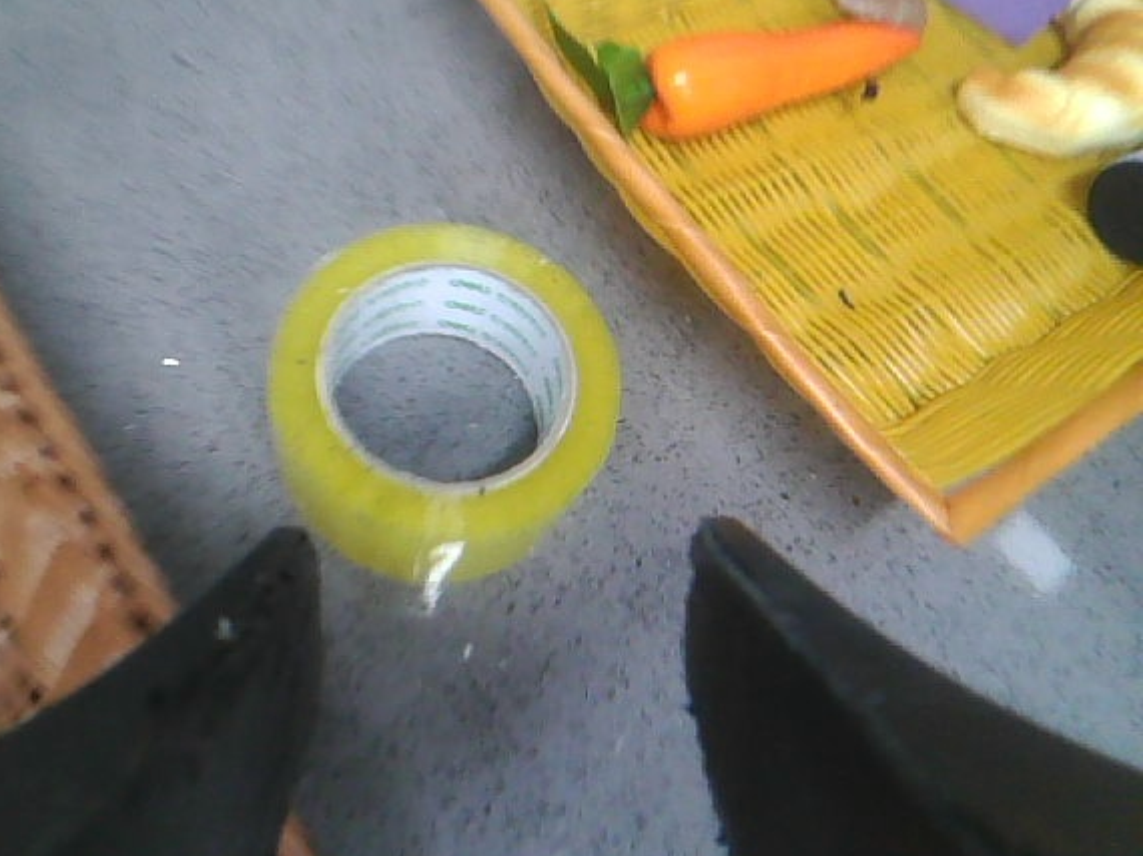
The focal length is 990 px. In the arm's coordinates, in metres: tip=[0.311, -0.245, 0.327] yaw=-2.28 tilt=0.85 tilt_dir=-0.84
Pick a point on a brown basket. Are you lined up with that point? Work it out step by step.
Brown basket: pixel (9, 578)
Going straight down, the gripper lands at: (374, 785)
Offset right in the picture ~ -0.111 m
Offset up in the picture ~ 0.051 m
Picture right, in the arm's axes = (cos(yaw), sin(yaw)) = (cos(-2.28), sin(-2.28)) = (-0.651, -0.759)
Picture up, in the arm's axes = (-sin(yaw), cos(yaw)) = (0.759, -0.651)
Move = offset right * picture right + offset up * picture up = -0.111 * (-0.651, -0.759) + 0.051 * (0.759, -0.651) = (0.111, 0.051) m
Goal = tip + move = (0.311, -0.245) + (0.111, 0.051) = (0.422, -0.194) m
Length of the move = sqrt(0.111**2 + 0.051**2) = 0.122 m
Lined up (within 0.02 m)? 0.122 >= 0.02, so no
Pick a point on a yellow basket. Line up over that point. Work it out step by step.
Yellow basket: pixel (917, 269)
Going straight down, the gripper lands at: (374, 785)
Offset right in the picture ~ 0.206 m
Offset up in the picture ~ 0.202 m
Picture right, in the arm's axes = (cos(yaw), sin(yaw)) = (cos(-2.28), sin(-2.28)) = (-0.651, -0.759)
Picture up, in the arm's axes = (-sin(yaw), cos(yaw)) = (0.759, -0.651)
Move = offset right * picture right + offset up * picture up = 0.206 * (-0.651, -0.759) + 0.202 * (0.759, -0.651) = (0.019, -0.288) m
Goal = tip + move = (0.311, -0.245) + (0.019, -0.288) = (0.330, -0.533) m
Length of the move = sqrt(0.019**2 + (-0.288)**2) = 0.289 m
Lined up to begin with (within 0.02 m)? 0.289 >= 0.02, so no
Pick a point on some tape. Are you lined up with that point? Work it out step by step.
Tape: pixel (468, 283)
Going straight down, the gripper lands at: (374, 785)
Offset right in the picture ~ 0.016 m
Offset up in the picture ~ 0.152 m
Picture right, in the arm's axes = (cos(yaw), sin(yaw)) = (cos(-2.28), sin(-2.28)) = (-0.651, -0.759)
Picture up, in the arm's axes = (-sin(yaw), cos(yaw)) = (0.759, -0.651)
Move = offset right * picture right + offset up * picture up = 0.016 * (-0.651, -0.759) + 0.152 * (0.759, -0.651) = (0.105, -0.111) m
Goal = tip + move = (0.311, -0.245) + (0.105, -0.111) = (0.416, -0.356) m
Length of the move = sqrt(0.105**2 + (-0.111)**2) = 0.153 m
Lined up (within 0.02 m)? 0.153 >= 0.02, so no
